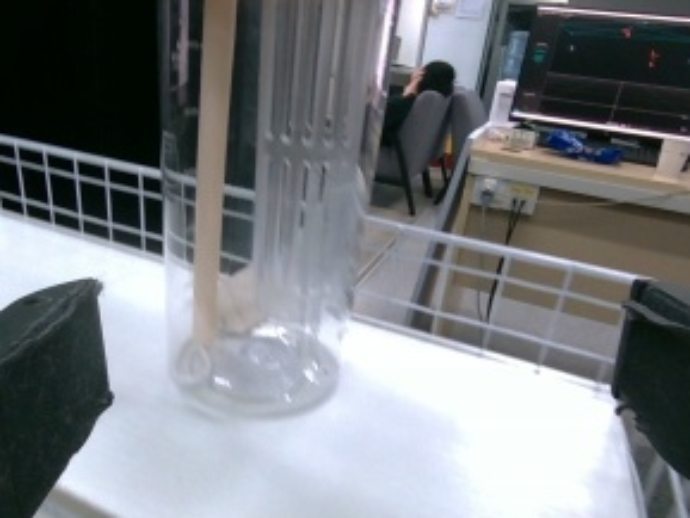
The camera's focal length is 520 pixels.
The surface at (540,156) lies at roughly 148.5 cm from the camera.
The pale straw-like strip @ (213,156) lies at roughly 15.9 cm from the camera.
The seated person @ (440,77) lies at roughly 339.1 cm from the camera.
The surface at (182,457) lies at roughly 16.7 cm from the camera.
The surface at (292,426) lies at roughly 18.7 cm from the camera.
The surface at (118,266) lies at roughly 29.0 cm from the camera.
